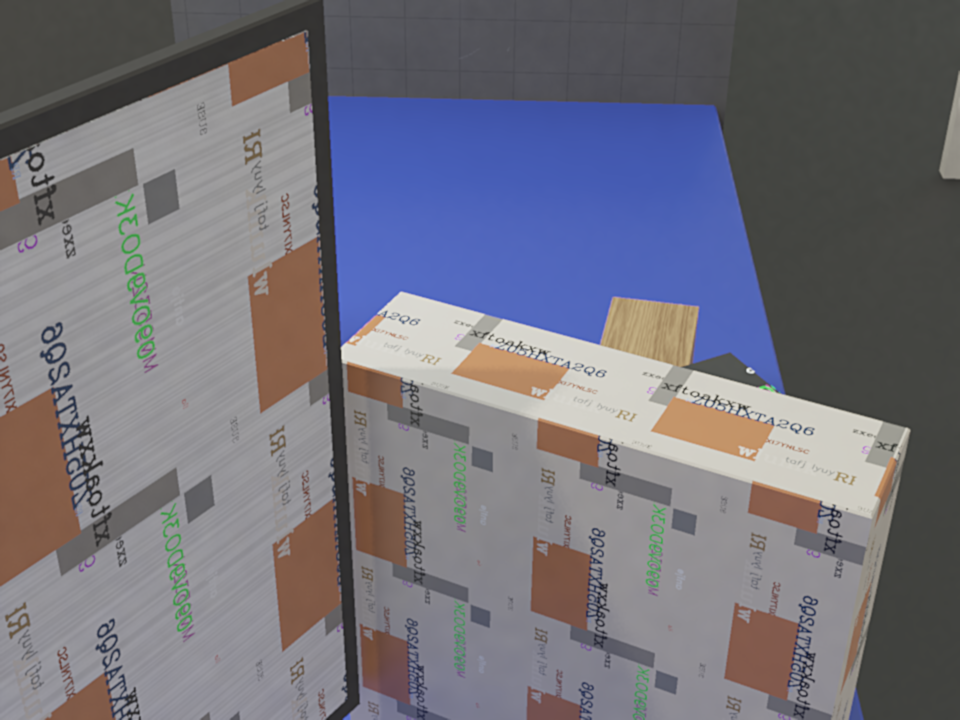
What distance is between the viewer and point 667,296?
1.148m

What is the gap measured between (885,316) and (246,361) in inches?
100.28

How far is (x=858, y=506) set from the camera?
48.7 cm

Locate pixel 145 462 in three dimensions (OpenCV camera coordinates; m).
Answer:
(-0.110, 0.034, 0.475)

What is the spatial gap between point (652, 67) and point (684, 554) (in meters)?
0.991

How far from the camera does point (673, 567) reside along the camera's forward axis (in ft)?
1.752

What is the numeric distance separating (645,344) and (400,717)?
0.369 meters

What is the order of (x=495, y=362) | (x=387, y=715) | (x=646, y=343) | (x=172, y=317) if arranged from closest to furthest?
(x=172, y=317) → (x=495, y=362) → (x=387, y=715) → (x=646, y=343)

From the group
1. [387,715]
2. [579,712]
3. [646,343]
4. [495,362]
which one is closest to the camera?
[495,362]

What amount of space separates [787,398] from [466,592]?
154 millimetres

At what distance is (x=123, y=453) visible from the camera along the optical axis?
464 millimetres

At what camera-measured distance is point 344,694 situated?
0.634 m

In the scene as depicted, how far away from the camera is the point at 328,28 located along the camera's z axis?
4.710 feet

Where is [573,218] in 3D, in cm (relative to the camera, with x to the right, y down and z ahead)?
(8.1, -12.3, 125.7)

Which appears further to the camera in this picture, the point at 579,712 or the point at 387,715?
the point at 387,715

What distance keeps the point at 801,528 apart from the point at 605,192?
828mm

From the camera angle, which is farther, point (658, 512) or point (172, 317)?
point (658, 512)

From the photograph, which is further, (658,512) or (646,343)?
(646,343)

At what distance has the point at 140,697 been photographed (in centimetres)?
51.5

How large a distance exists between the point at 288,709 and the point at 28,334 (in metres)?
0.245

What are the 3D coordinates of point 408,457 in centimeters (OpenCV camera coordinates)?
(-2.8, 3.8, 56.9)

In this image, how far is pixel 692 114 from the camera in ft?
4.742

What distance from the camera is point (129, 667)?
50.4 cm
